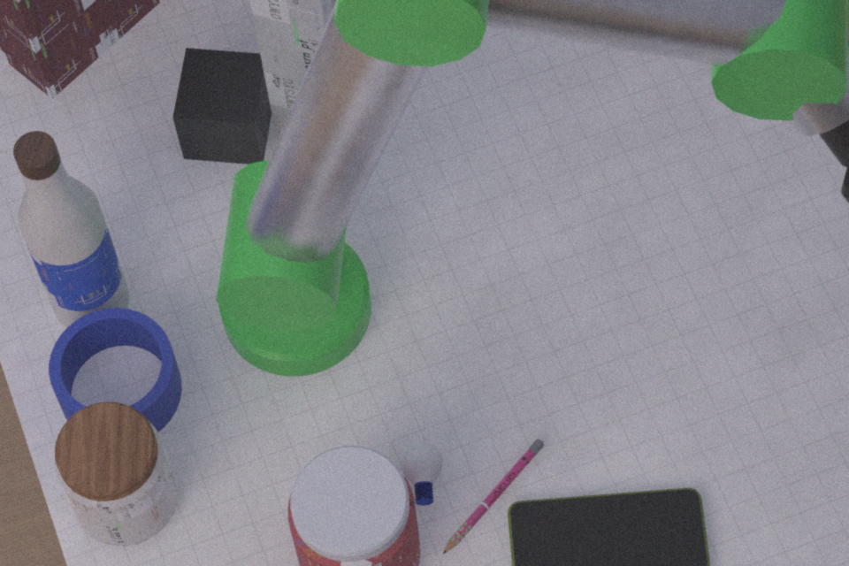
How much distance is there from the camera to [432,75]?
191.9 cm

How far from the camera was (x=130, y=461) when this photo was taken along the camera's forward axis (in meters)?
1.666

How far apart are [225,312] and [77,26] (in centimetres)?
30.4

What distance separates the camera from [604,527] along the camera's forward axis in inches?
67.94

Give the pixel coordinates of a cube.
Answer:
[222, 107]

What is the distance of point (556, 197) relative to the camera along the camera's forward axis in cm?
186.3

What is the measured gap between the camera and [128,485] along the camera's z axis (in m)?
1.659

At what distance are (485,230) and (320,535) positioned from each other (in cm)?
33.5

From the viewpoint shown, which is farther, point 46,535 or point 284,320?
point 46,535

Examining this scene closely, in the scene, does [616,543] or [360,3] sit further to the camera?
[616,543]

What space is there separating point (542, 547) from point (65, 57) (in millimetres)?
560

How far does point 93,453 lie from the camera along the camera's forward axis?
1671 millimetres

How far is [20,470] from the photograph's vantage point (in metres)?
2.790

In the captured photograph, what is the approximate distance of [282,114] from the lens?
1.857 meters

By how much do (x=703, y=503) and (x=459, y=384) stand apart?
20.6 centimetres

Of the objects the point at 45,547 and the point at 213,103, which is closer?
the point at 213,103

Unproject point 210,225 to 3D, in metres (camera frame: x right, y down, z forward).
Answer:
(-0.169, -0.045, 1.865)

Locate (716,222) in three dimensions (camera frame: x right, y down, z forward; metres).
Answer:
(0.229, -0.047, 1.846)
